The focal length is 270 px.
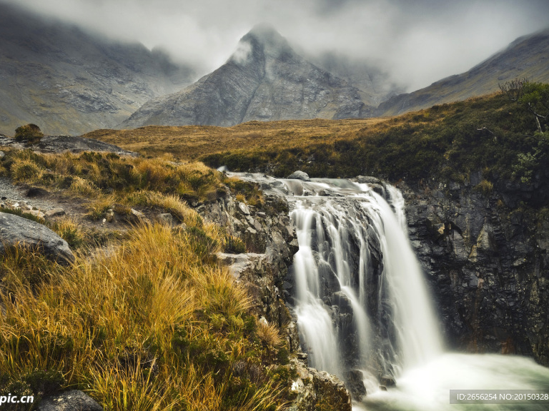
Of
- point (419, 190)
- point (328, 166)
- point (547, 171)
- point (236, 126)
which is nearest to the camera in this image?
point (547, 171)

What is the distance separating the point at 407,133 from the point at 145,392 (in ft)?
97.2

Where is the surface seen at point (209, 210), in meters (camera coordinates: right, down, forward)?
(-2.57, 0.21, 10.14)

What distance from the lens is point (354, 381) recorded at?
38.1 feet

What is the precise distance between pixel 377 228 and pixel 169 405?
16.9 m

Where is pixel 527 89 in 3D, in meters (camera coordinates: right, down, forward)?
(18.08, -8.42, 21.24)

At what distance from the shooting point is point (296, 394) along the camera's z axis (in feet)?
10.8

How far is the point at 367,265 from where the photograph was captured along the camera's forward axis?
50.3 ft

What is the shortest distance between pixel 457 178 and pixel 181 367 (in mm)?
22730

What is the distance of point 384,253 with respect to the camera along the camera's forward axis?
16951mm

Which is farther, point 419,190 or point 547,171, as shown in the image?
point 419,190

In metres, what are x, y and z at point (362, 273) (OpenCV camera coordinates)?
(4.63, 3.71, 15.01)

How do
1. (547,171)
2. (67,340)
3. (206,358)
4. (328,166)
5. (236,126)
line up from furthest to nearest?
1. (236,126)
2. (328,166)
3. (547,171)
4. (206,358)
5. (67,340)

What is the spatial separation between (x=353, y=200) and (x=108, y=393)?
18.0 meters

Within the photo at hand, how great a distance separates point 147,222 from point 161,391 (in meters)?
4.37

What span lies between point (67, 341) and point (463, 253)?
21.3 m

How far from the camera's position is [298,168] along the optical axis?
27.8 meters

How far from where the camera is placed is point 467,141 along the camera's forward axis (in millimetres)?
21944

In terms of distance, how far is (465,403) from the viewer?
40.4ft

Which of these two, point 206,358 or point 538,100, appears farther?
point 538,100

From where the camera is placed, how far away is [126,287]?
3.28 metres

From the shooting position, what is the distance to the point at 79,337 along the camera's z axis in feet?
7.74
